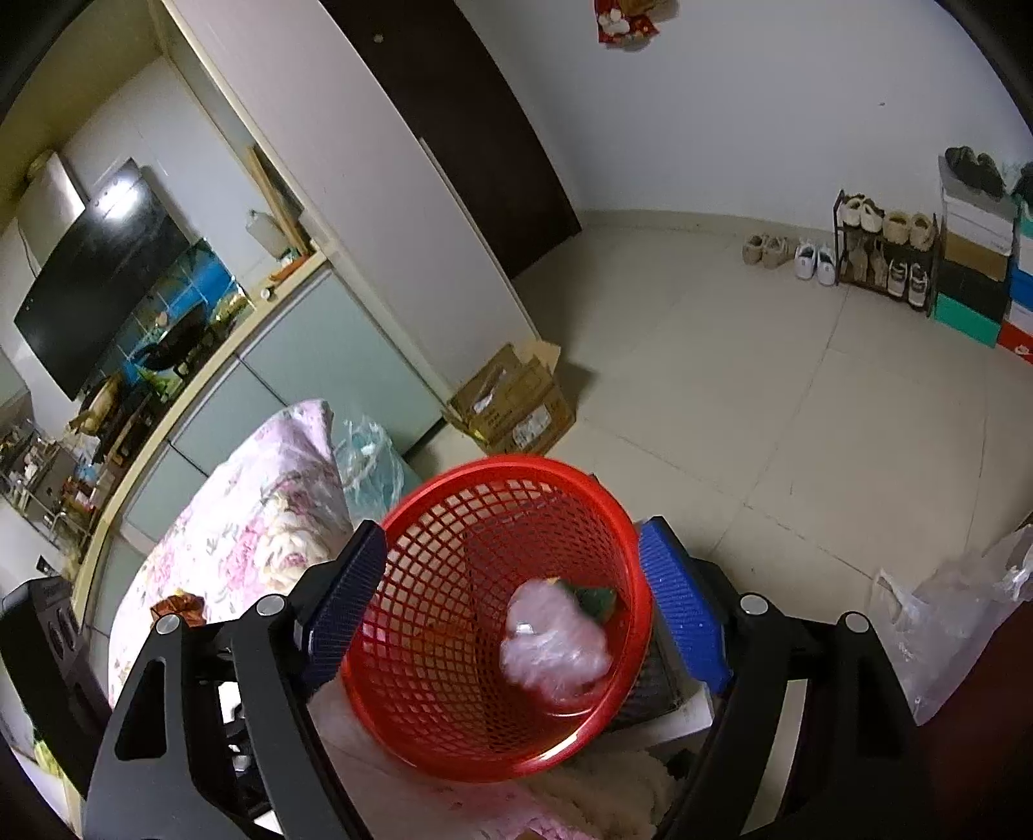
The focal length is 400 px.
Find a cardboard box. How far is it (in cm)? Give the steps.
Pixel: (514, 406)
Endpoints: (478, 445), (555, 368)
Apparent size = √((555 − 478)² + (445 − 368)²) = 109 px
True size ≈ 29.1 cm
Depth = focal length × true size / apparent size = 400 × 29.1 / 109 = 106.8 cm
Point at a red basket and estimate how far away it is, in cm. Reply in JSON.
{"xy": [507, 520], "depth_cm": 29.6}
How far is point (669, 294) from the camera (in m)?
1.379
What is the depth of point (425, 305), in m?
0.957
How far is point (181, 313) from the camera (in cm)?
113.7
